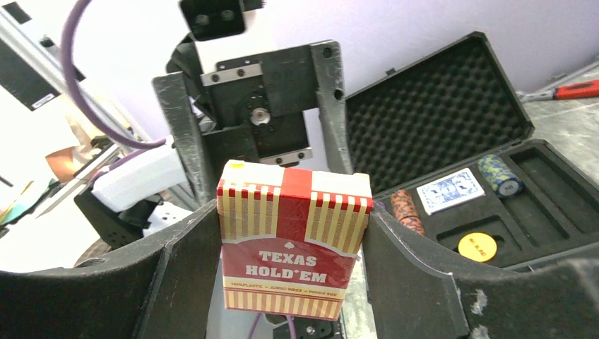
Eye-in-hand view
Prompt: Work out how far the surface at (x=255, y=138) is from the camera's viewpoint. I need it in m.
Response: About 0.268 meters

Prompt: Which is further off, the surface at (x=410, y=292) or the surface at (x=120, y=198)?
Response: The surface at (x=120, y=198)

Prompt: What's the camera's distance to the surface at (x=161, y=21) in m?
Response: About 0.590 meters

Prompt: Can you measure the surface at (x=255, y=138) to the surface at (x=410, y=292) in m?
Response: About 0.211 meters

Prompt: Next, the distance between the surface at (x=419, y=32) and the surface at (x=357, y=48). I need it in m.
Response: About 0.129 meters

